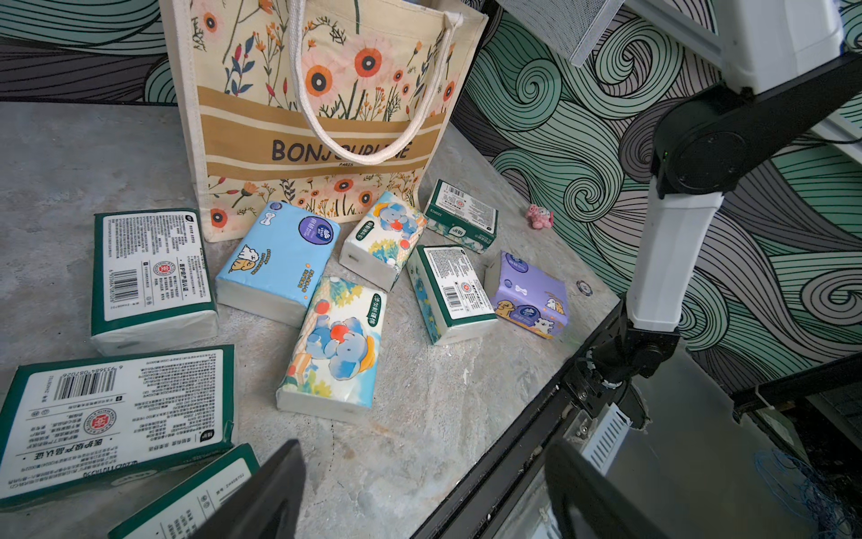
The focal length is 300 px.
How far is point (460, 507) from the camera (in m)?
0.34
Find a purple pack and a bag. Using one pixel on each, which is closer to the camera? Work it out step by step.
Purple pack: pixel (528, 296), depth: about 49.6 cm
Bag: pixel (276, 109), depth: about 32.6 cm
Compare the depths: 32.6 < 49.6
Closer: bag
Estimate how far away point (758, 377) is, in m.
0.63
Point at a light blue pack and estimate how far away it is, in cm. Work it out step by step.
Location: (267, 279)
Edges: (253, 313), (298, 208)
Apparent size = sqrt((298 - 253)^2 + (313 - 208)^2) = 114 px
Physical size: about 13.9 cm
Distance = focal length * physical size / apparent size = 300 * 13.9 / 114 = 36.6 cm
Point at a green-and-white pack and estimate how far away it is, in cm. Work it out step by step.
Location: (462, 218)
Edges: (428, 201), (496, 233)
Apparent size = sqrt((496 - 428)^2 + (233 - 201)^2) = 75 px
Physical size: about 14.0 cm
Distance = focal length * physical size / apparent size = 300 * 14.0 / 75 = 56.0 cm
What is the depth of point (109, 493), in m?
0.24
